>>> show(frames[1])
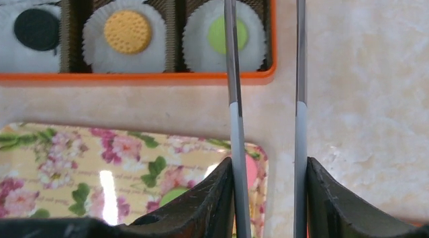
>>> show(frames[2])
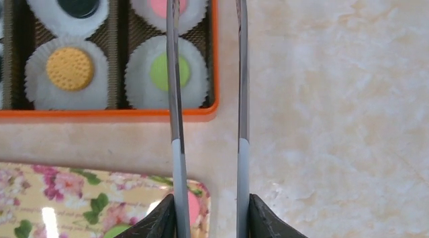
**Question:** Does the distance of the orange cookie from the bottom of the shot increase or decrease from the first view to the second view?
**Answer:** Decrease.

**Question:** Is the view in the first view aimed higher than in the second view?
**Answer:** No.

